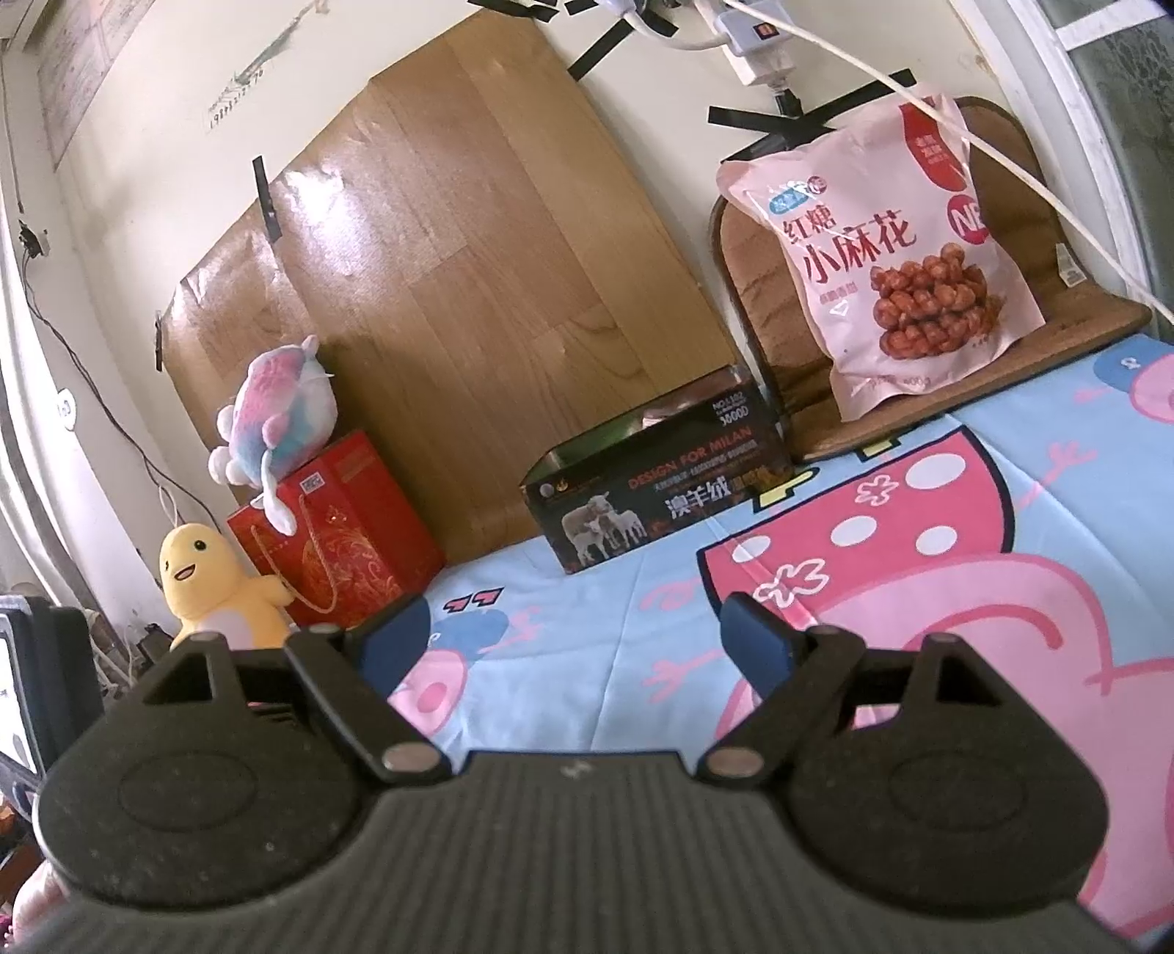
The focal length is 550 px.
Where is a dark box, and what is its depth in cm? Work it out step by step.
Location: (654, 489)
Edge pixels: (537, 525), (773, 414)
Size in pixels = √((773 − 537)² + (525 − 414)²) = 261 px
True size ≈ 19.9 cm
Distance from the camera = focal length × true size / size in pixels = 550 × 19.9 / 261 = 41.9 cm
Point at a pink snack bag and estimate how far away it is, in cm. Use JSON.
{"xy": [892, 257], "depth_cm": 33.2}
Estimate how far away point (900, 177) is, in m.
0.320
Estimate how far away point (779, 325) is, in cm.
46.6
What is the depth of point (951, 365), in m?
0.345
